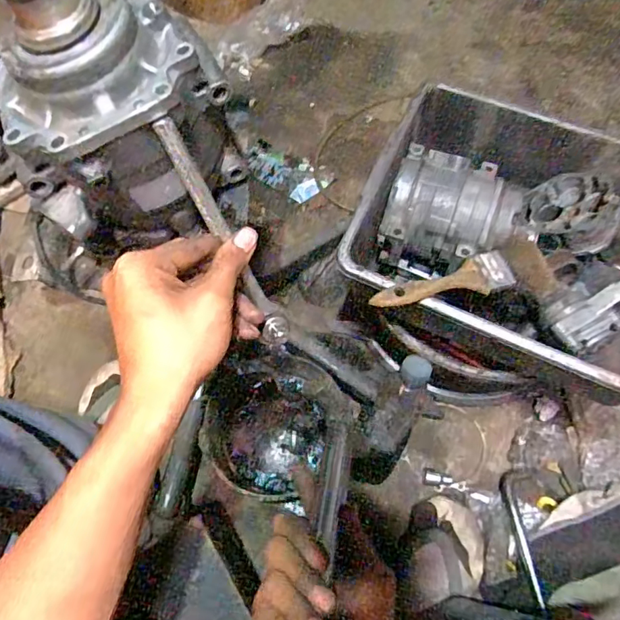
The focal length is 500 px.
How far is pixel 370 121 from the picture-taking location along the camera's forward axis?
0.96 meters

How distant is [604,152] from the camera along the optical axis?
0.59 meters

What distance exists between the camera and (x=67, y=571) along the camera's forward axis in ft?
0.90

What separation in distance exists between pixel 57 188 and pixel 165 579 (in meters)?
0.39

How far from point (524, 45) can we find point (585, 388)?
0.69m

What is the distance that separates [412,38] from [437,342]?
692mm

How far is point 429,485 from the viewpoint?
712 millimetres

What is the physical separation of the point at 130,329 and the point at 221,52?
2.878ft

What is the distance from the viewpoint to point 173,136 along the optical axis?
0.30 meters

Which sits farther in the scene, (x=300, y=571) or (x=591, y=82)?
(x=591, y=82)

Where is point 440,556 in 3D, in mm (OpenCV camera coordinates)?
(167, 316, 646)

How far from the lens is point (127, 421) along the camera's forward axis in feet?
0.95

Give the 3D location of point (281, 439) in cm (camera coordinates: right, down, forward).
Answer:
(-4.0, 18.7, 72.8)

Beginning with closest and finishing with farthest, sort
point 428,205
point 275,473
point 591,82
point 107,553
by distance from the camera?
point 107,553
point 428,205
point 275,473
point 591,82

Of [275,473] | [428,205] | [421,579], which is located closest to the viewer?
[428,205]

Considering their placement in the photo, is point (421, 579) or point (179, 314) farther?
point (421, 579)

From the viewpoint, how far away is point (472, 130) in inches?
25.52

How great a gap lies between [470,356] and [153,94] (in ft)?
1.65

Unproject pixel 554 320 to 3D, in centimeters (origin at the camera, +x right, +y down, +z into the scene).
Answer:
(26.9, 1.1, 55.3)

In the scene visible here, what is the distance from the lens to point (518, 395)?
0.75 meters

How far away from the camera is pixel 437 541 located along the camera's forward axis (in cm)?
66.0

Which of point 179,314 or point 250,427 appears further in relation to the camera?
point 250,427

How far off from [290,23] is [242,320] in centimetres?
88.3
